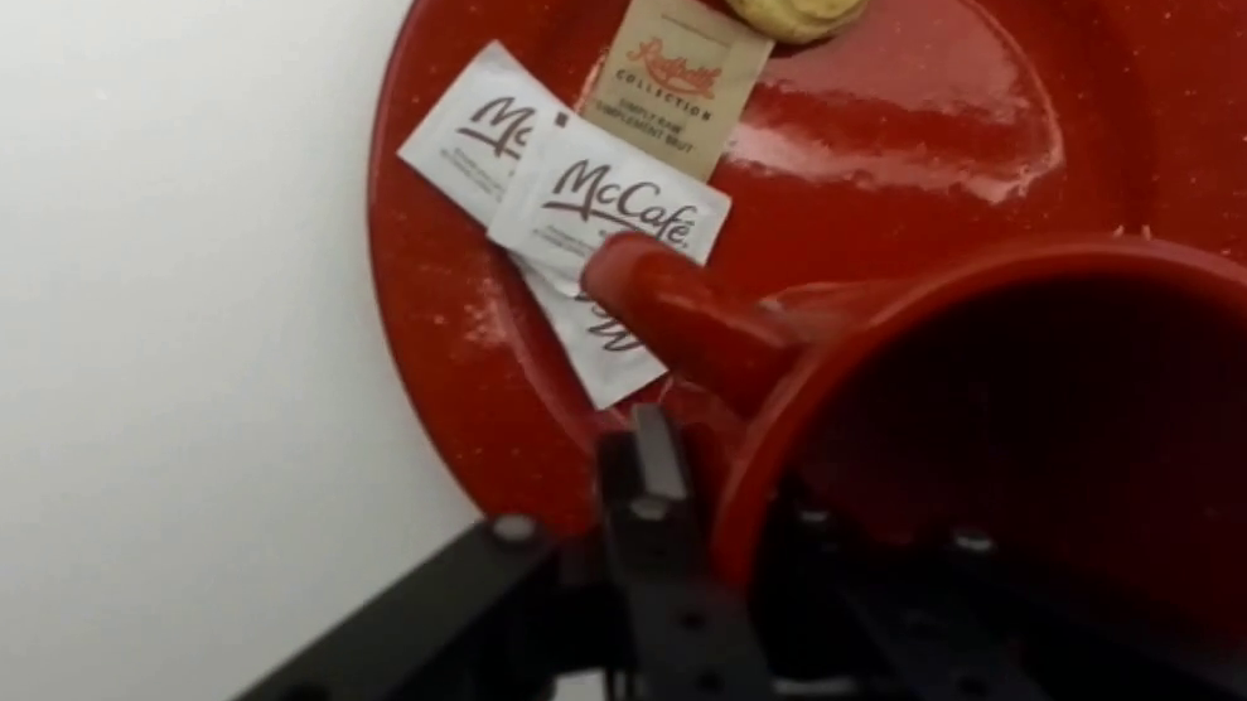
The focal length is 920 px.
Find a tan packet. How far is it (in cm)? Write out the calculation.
Location: (676, 83)
Endpoints: (639, 148), (711, 7)
Apparent size = sqrt((711 - 639)**2 + (148 - 7)**2) = 158 px
Real size ~ 4.4 cm
Distance from the camera = focal length * real size / apparent size = 920 * 4.4 / 158 = 25.6 cm
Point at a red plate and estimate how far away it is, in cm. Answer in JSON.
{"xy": [440, 346], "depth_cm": 26.1}
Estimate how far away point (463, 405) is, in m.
0.26
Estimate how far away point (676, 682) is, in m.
0.09
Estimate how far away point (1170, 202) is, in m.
0.26
